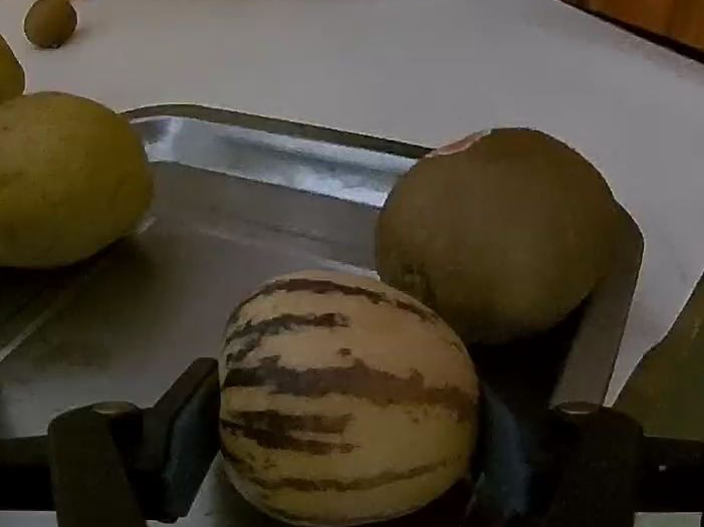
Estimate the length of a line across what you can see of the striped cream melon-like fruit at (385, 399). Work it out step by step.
Actual span: about 4.1 cm
Edges: (220, 399), (479, 399)
Span in the image = 479 - 220 = 259 px
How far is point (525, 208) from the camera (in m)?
0.166
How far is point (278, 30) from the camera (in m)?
0.382
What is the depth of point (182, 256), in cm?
22.9
